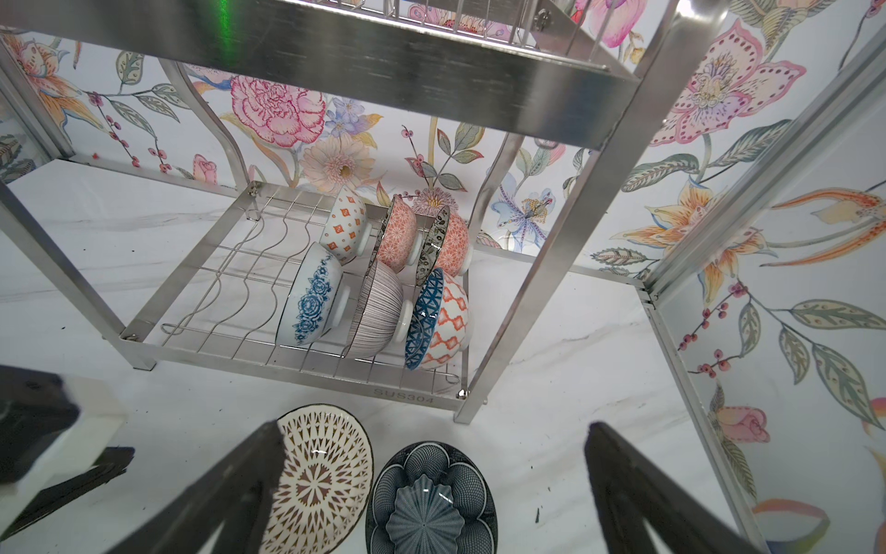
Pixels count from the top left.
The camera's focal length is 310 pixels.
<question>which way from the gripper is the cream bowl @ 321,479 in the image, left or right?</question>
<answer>left</answer>
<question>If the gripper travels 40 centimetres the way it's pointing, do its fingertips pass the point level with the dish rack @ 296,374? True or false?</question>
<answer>true</answer>
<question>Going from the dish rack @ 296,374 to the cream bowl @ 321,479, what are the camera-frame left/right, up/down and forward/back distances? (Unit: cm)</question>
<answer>right: 3.1 centimetres / down: 9.3 centimetres / back: 1.6 centimetres</answer>
